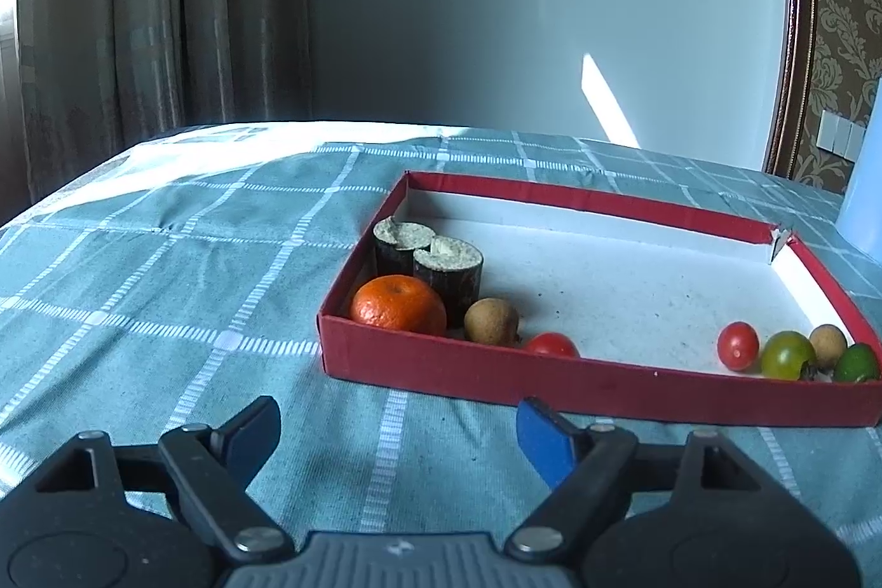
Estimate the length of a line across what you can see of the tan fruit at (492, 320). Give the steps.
Real span ≈ 2.4 cm
Endpoints: (464, 317), (518, 324)
Span in pixels = √((518 - 464)² + (324 - 317)²) = 54 px
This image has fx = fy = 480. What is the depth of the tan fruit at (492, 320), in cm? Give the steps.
Depth = focal length · real span / span in pixels = 480 · 2.4 / 54 = 21.3 cm
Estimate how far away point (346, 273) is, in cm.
22.1
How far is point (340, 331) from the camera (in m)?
0.186
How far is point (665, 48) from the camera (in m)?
0.865
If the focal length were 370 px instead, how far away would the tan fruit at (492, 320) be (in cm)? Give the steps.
Depth = focal length · real span / span in pixels = 370 · 2.4 / 54 = 16.4 cm
